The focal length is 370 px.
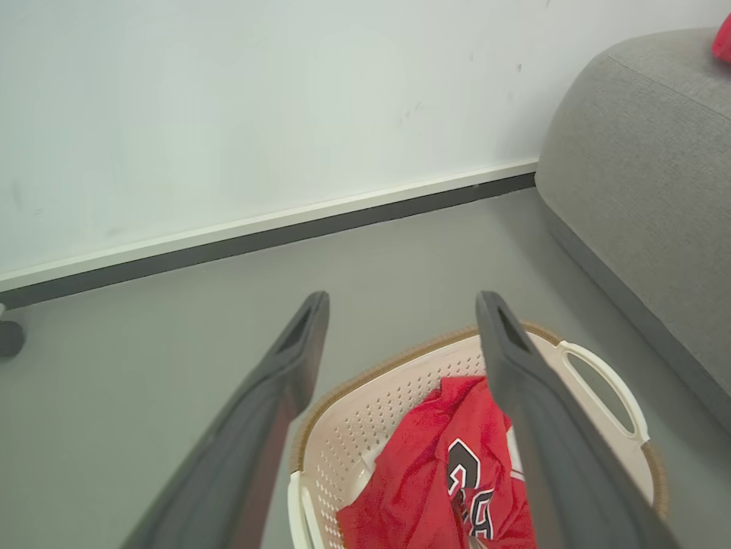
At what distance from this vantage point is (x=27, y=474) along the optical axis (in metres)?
0.459

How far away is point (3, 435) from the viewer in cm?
49.2

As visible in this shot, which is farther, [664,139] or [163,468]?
[163,468]

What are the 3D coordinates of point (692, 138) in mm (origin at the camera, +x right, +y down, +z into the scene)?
(346, -146, 352)

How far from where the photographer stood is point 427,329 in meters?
0.570

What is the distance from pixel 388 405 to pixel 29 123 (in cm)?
55.9

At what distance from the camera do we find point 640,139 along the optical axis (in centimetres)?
40.4

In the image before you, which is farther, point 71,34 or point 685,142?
point 71,34

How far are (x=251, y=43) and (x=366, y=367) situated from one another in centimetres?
45.4

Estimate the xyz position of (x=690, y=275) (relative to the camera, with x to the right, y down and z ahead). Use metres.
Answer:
(0.362, 0.000, 0.368)

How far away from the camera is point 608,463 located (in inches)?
2.27

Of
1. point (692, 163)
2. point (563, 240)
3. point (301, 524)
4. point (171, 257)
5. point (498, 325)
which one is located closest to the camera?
point (498, 325)

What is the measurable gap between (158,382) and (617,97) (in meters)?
0.720

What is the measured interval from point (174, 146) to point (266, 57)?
17.8 cm

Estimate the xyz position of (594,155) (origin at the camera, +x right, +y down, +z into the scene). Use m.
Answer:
(0.306, -0.160, 0.466)

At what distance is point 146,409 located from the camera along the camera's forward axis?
0.511 m

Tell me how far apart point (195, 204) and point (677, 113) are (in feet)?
2.161

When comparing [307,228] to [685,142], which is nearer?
[685,142]

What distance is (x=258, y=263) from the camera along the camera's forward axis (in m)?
0.681

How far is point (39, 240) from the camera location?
0.578 metres

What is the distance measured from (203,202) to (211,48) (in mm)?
223

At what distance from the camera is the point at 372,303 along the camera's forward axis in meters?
0.610

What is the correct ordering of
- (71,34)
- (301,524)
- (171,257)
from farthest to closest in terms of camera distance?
1. (171,257)
2. (71,34)
3. (301,524)
